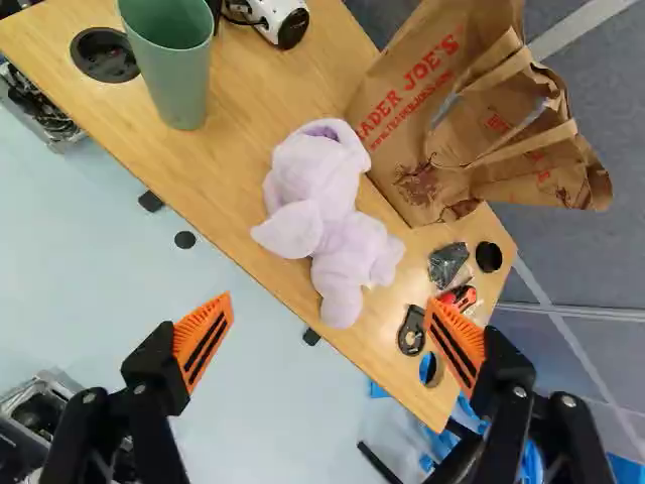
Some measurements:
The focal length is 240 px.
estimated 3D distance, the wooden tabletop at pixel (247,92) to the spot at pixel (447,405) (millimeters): 737
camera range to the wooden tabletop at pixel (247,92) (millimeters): 402
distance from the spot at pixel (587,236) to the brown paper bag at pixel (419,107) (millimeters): 597
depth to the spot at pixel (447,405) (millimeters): 527
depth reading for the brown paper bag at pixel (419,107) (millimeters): 393
